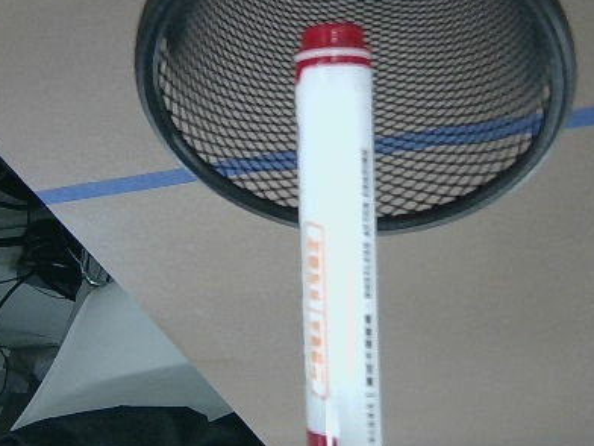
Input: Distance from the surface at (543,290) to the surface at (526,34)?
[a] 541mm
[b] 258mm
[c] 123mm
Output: b
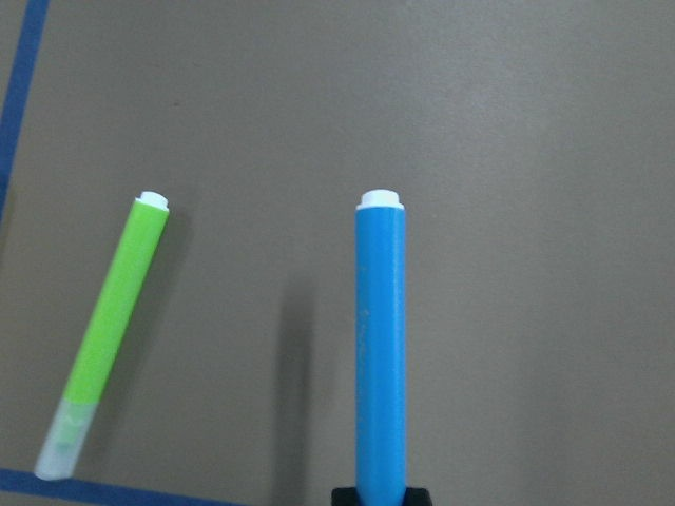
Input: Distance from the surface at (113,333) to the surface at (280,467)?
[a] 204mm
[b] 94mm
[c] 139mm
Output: b
